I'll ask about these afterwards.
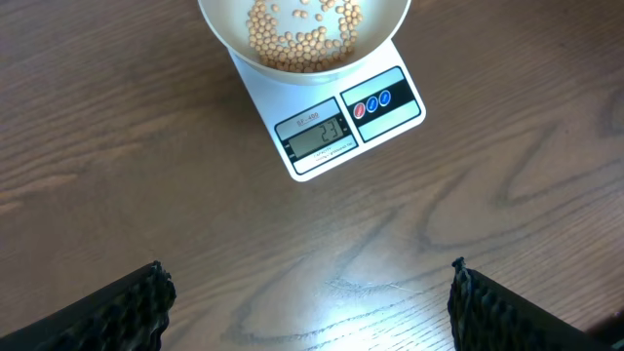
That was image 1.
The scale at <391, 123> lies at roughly 31.7 centimeters from the camera.
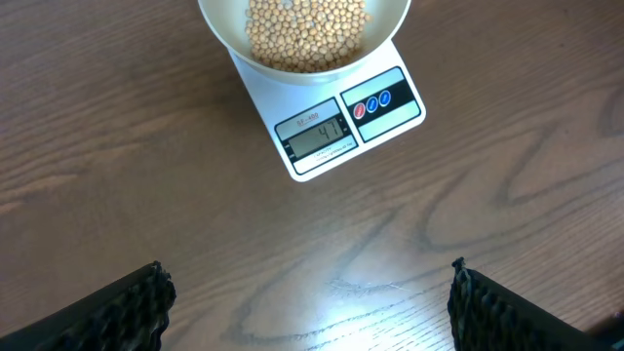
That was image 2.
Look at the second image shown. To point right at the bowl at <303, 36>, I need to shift 1.0 centimeters to the left and 5.9 centimeters up.
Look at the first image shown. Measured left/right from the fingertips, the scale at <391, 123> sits 7.7 centimeters to the right.
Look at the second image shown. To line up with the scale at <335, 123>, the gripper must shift right.
